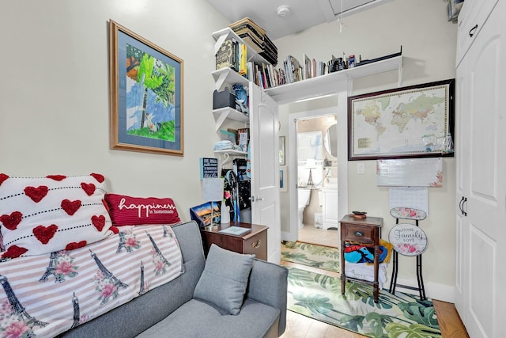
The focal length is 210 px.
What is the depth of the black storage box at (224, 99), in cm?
212.3
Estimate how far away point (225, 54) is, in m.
2.145
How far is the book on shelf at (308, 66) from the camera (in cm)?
239.6
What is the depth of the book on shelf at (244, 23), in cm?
221.5
